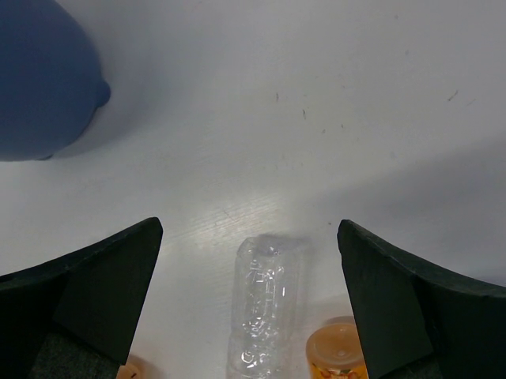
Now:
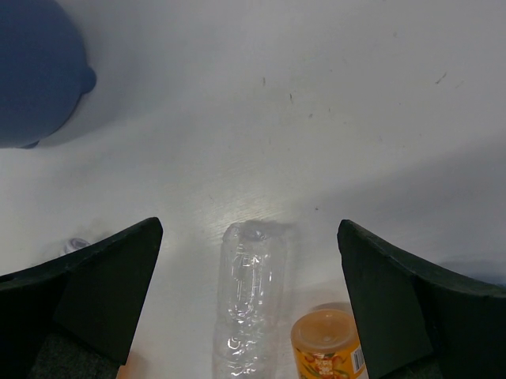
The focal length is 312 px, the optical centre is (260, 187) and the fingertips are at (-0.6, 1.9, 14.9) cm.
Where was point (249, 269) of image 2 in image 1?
[262, 284]
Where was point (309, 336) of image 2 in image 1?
[324, 351]
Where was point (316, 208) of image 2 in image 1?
[329, 223]
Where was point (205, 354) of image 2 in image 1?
[220, 366]
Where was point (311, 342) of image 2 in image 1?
[327, 357]
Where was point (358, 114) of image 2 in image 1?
[371, 130]
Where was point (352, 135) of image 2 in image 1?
[364, 151]
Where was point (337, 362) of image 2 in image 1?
[352, 377]
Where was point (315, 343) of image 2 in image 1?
[330, 357]
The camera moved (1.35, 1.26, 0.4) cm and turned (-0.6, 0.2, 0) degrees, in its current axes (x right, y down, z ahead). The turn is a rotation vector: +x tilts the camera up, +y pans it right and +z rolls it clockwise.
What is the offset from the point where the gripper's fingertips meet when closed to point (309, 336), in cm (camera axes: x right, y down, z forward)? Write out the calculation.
In image 1: (324, 351)
Lens distortion: small
Without the rotation = (324, 351) rotated by (0.6, -0.2, 0) degrees = (323, 347)
Disparity in x = 323 - 309 = 14 px
Pixels from centre = 323 - 260 = 63 px
Depth = (focal length × move right - pixels from centre × move ahead) / disparity = (312 × 1.35 - 63 × 0.4) / 14 = (421.2 - 25.2) / 14 = 396 / 14 = 28.3 cm
Right of the camera ≈ 4.5 cm
Down from the camera ≈ 13.7 cm
Offset = (right, down, depth) - fingertips = (4.5, 13.7, 28.3) - (-0.6, 1.9, 14.9) = (5.1, 11.8, 13.4) cm
Would closing now pinch that exact spot? no
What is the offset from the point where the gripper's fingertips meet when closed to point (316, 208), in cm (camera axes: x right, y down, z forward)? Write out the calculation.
In image 1: (329, 223)
Lens distortion: small
Without the rotation = (329, 223) rotated by (0.6, -0.2, 0) degrees = (328, 220)
Disparity in x = 328 - 316 = 12 px
Pixels from centre = 328 - 260 = 68 px
Depth = (focal length × move right - pixels from centre × move ahead) / disparity = (312 × 1.35 - 68 × 0.4) / 12 = (421.2 - 27.2) / 12 = 394 / 12 = 32.8 cm
Right of the camera = (x - centre x) × depth / focal length = (316 - 260) × 32.8 / 312 = 5.9 cm
Down from the camera = (y - centre y) × depth / focal length = (208 - 187) × 32.8 / 312 = 2.2 cm
Offset = (right, down, depth) - fingertips = (5.9, 2.2, 32.8) - (-0.6, 1.9, 14.9) = (6.5, 0.3, 17.9) cm
Would closing now pinch that exact spot? no
